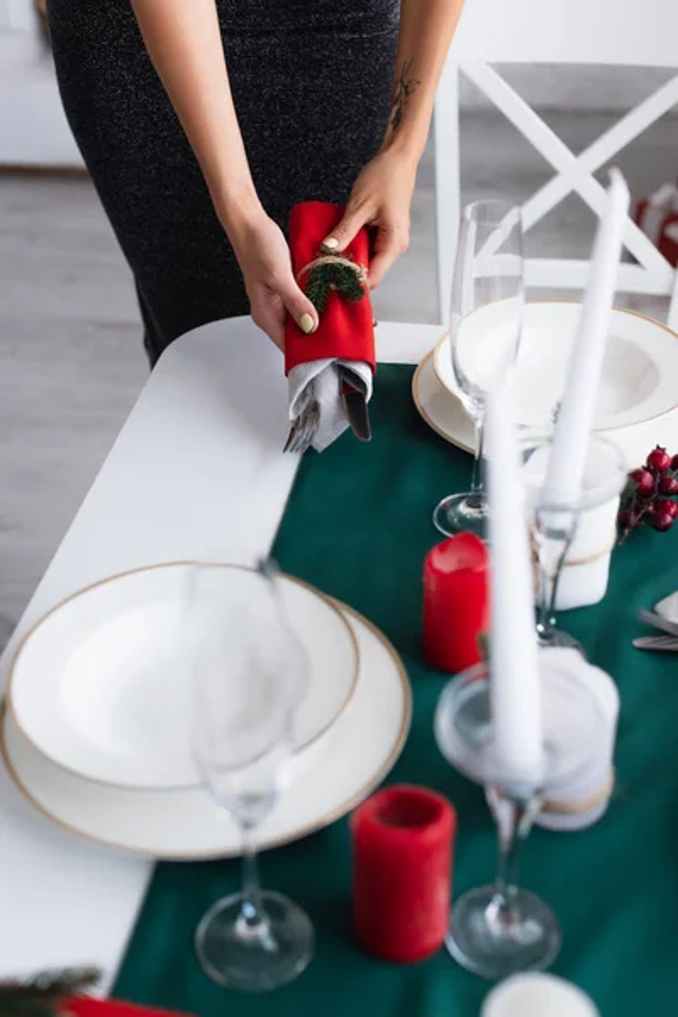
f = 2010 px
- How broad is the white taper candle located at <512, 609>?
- 2.1 centimetres
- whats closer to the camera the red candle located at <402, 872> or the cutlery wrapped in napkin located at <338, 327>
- The red candle is the nearer one.
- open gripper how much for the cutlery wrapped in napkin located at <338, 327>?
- About 6.7 centimetres, judging by the image.
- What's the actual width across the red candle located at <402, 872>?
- Looks like 5.2 centimetres.
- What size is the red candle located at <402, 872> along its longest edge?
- Probably 9.5 centimetres.
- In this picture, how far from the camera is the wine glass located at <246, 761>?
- Looks like 105.2 centimetres.
